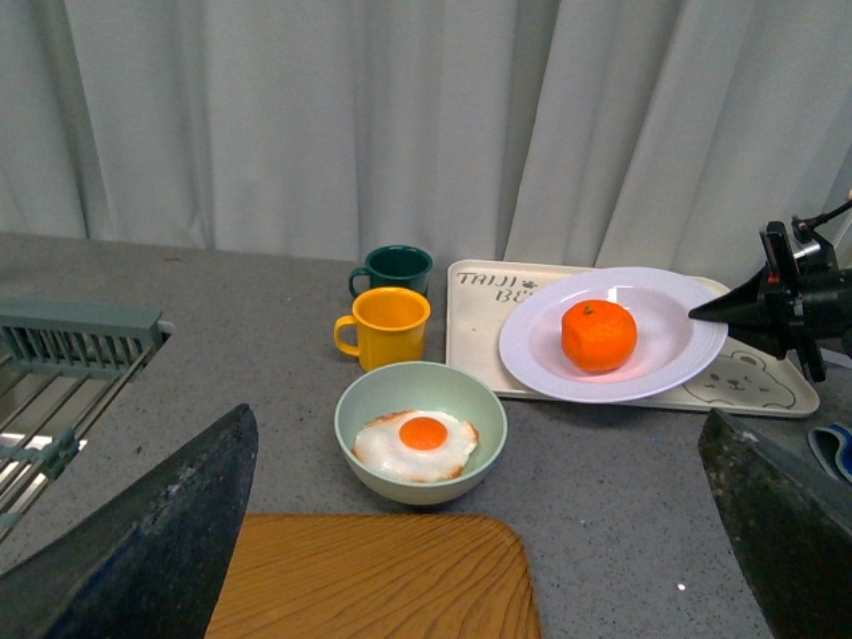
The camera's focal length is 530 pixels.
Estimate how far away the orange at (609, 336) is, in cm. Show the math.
Physical size ≈ 7.2 cm
Edge pixels: (562, 336), (637, 336)
Size in pixels = 637 − 562 = 75 px
Depth = focal length × physical size ÷ size in pixels = 530 × 7.2 ÷ 75 = 50.9 cm
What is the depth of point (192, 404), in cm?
50.4
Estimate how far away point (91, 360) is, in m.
0.634
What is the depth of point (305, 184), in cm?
70.2
